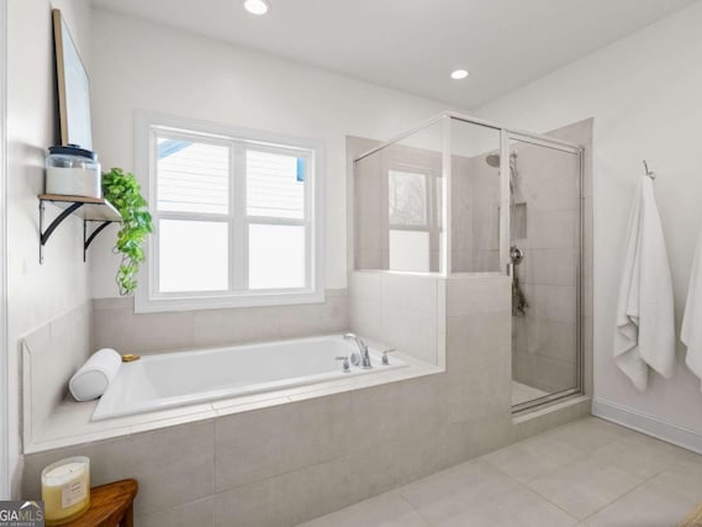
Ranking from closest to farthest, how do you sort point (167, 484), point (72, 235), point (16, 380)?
point (16, 380) < point (167, 484) < point (72, 235)

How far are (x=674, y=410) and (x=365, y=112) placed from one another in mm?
3116

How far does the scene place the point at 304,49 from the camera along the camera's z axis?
269cm

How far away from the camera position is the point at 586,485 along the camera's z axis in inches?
72.9

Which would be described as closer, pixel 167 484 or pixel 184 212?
pixel 167 484

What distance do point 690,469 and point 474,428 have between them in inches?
46.8

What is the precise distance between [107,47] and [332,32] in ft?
4.71

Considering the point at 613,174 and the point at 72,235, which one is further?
the point at 613,174

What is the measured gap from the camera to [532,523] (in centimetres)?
160

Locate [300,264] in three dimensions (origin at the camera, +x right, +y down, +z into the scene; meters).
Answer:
(-0.41, 0.01, 2.99)

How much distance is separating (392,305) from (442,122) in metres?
1.24

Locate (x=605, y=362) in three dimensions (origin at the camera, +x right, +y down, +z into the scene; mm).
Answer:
(1891, 732, 2615)

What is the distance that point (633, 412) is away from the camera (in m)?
2.44

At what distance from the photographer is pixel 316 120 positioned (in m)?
2.95

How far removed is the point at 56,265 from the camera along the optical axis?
1623 millimetres

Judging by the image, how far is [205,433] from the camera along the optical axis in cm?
150

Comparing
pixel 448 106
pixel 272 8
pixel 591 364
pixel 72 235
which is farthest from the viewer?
pixel 448 106

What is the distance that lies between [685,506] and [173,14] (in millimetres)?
3941

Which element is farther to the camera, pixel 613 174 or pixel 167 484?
pixel 613 174

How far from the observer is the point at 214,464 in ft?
4.92

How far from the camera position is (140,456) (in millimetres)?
1398

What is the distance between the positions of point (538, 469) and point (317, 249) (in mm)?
2085

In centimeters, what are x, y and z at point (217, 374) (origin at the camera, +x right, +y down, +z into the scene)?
(-90, 76, 248)
